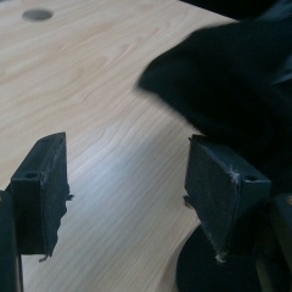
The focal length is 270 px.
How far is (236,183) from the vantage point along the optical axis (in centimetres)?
7.6

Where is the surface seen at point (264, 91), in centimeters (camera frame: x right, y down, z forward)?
(4.2, -2.0, 10.3)

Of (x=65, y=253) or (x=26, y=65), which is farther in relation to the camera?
(x=26, y=65)

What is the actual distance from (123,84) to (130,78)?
0.017 metres

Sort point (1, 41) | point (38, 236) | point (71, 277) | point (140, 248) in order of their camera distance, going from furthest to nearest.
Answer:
1. point (1, 41)
2. point (140, 248)
3. point (71, 277)
4. point (38, 236)

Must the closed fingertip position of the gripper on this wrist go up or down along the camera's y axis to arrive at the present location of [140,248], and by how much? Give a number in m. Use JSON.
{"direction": "down", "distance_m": 0.065}

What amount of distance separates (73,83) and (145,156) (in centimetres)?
13.3

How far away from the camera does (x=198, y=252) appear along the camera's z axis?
0.629 feet

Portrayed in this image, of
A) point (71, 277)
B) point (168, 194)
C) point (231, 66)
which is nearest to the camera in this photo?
point (231, 66)

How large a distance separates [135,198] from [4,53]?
27.3cm

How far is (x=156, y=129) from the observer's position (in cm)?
27.5

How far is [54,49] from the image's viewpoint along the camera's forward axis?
0.353 metres

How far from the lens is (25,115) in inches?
10.14

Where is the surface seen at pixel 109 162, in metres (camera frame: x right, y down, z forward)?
(-0.033, 0.015, 0.236)

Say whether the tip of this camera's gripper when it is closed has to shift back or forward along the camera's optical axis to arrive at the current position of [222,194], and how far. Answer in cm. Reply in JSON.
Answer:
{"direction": "back", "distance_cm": 3.1}

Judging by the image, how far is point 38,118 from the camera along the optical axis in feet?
0.844

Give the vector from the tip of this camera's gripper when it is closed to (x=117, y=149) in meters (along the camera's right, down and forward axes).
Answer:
(-0.019, -0.005, 0.135)

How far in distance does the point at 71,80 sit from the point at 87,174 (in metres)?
0.140

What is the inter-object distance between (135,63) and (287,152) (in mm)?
276

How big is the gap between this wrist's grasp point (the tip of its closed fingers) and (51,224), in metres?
0.044

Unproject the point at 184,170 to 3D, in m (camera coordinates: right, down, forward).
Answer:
(0.033, 0.022, 0.245)

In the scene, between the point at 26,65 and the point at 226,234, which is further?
the point at 26,65

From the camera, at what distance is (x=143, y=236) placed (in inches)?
7.70

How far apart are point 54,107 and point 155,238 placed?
0.169 meters

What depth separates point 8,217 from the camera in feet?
0.198

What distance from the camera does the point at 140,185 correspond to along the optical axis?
22.5cm

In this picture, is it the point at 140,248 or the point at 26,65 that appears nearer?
the point at 140,248
